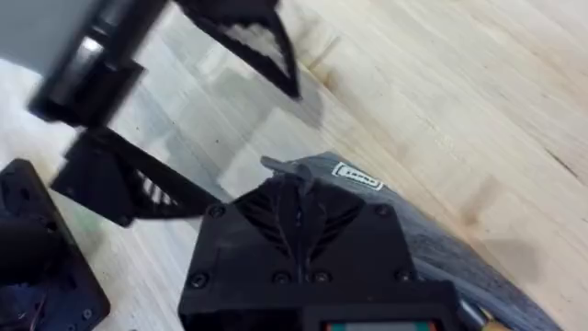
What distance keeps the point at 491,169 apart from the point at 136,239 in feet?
1.07

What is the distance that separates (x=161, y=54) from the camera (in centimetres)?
36.6

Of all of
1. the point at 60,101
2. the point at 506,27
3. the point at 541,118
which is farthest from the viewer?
the point at 506,27

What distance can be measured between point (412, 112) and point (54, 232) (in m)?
0.36

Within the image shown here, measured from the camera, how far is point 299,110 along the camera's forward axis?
321 millimetres

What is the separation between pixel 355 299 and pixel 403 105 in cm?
23.6

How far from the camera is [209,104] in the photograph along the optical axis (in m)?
0.34

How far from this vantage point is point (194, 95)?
347mm

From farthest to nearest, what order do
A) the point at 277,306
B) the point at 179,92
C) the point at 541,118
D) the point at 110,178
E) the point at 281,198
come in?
1. the point at 179,92
2. the point at 541,118
3. the point at 110,178
4. the point at 281,198
5. the point at 277,306

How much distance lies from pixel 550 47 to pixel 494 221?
0.16 m

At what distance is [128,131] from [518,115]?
371mm

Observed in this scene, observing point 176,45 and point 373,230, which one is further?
point 176,45

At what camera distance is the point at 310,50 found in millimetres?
333

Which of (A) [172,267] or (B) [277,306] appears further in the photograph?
(A) [172,267]

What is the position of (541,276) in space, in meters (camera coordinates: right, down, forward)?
(0.184, 0.087, 0.253)

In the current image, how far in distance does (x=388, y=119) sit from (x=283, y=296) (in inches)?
9.14

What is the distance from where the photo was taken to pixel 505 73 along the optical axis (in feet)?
0.96

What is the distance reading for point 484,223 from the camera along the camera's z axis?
0.881 ft

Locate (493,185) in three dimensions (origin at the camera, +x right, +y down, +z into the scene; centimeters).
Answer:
(16.0, 2.0, 27.4)

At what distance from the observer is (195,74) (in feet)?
1.16

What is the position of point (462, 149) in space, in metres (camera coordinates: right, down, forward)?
(0.140, -0.010, 0.285)

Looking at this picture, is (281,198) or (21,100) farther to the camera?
(21,100)

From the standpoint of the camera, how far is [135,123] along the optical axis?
0.35 metres
